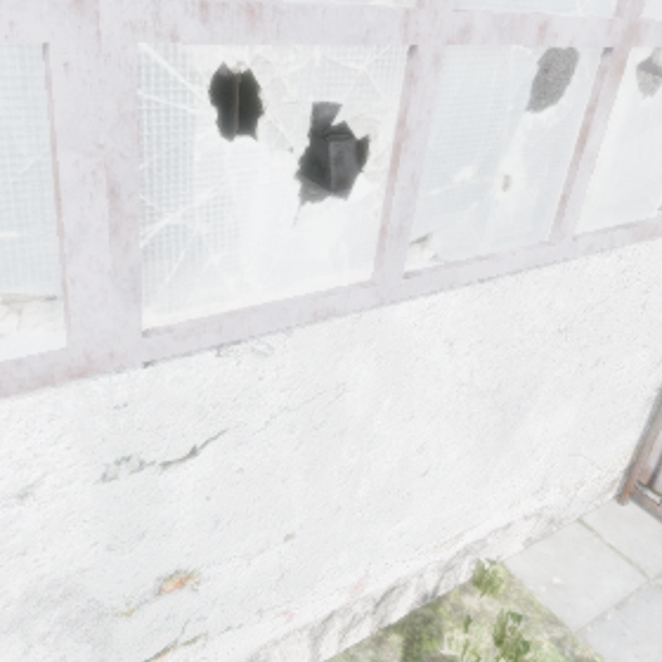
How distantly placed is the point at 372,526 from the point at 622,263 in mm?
2274

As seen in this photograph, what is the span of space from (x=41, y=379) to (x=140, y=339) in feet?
1.24

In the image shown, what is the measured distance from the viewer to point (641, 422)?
622cm

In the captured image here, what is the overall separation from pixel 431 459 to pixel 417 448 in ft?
0.69

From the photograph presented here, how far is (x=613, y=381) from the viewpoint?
18.1 ft

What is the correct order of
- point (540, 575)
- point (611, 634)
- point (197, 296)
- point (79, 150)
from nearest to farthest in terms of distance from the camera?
1. point (79, 150)
2. point (611, 634)
3. point (540, 575)
4. point (197, 296)

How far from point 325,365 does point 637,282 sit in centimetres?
256

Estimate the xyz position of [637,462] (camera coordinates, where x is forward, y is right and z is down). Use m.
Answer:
(6.39, 2.66, 1.15)

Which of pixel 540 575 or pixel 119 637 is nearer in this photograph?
pixel 119 637

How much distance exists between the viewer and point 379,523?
452 centimetres

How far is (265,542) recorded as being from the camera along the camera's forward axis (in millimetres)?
3944

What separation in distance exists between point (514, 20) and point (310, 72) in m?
9.60

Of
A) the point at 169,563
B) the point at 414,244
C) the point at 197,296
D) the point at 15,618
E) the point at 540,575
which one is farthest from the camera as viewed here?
the point at 414,244

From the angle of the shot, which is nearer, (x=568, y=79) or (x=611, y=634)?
(x=611, y=634)

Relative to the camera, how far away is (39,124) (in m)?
9.64

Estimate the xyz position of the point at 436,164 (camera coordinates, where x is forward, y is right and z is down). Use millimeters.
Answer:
(14055, 1981, -3062)

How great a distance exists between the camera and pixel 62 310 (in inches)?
108

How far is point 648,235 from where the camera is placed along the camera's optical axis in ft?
15.8

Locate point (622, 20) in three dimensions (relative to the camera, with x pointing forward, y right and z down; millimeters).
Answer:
(3649, 1420, -1497)

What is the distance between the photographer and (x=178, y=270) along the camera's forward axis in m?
9.29

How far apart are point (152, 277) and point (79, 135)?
266 inches

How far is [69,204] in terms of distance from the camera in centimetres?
250
